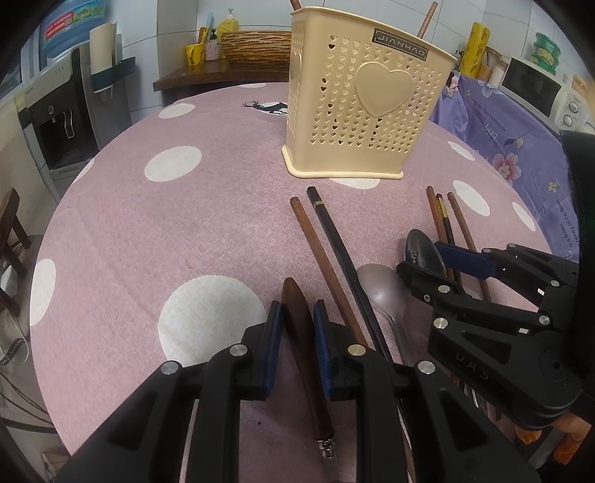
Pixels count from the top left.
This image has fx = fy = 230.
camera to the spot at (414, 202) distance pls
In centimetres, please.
About 20.9 centimetres from the camera.
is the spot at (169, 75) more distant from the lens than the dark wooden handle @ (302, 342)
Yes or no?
Yes
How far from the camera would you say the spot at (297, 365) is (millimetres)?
Depth: 111 millimetres.
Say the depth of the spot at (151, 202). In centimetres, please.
Roughly 17.2 centimetres from the viewpoint.
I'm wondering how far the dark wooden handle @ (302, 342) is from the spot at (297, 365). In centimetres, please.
Approximately 1.4 centimetres.
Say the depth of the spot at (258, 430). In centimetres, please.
It's roughly 8.9 centimetres from the lens.
